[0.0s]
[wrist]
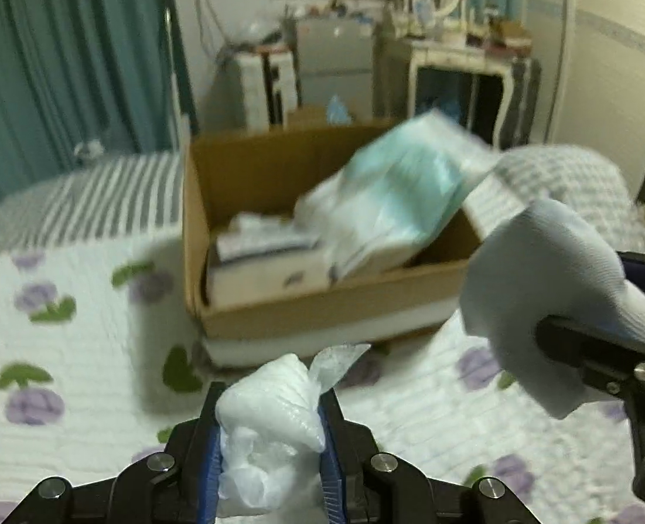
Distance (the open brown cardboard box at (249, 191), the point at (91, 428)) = 269 mm
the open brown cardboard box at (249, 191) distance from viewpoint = 366 mm
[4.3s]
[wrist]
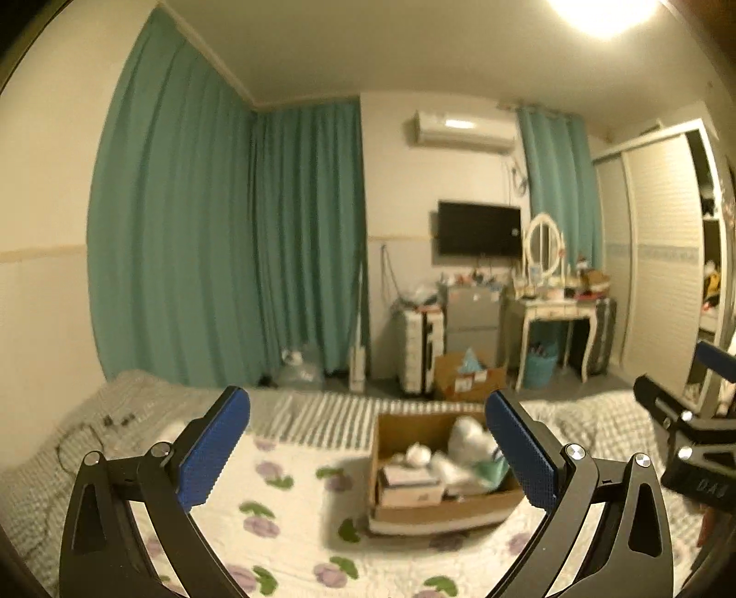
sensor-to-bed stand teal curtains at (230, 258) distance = 1801 mm
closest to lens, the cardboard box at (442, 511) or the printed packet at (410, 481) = The cardboard box
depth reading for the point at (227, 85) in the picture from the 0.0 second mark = 1856 mm
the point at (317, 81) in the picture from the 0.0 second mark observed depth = 1640 mm
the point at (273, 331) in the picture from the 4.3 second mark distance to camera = 2327 mm
